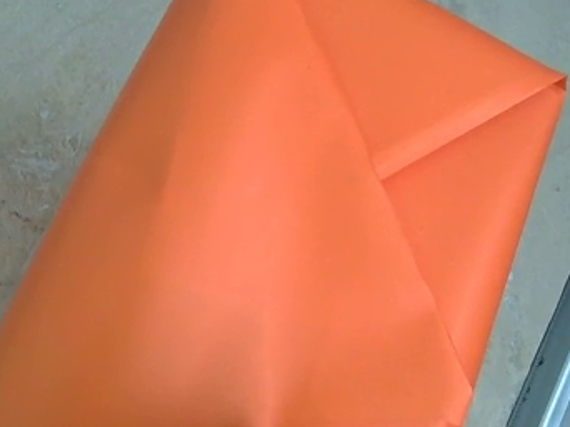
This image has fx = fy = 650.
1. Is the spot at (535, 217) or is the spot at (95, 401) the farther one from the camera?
the spot at (535, 217)
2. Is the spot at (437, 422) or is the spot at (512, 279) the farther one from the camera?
the spot at (512, 279)
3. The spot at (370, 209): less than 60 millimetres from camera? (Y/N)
N
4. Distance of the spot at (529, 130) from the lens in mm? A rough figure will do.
111 millimetres
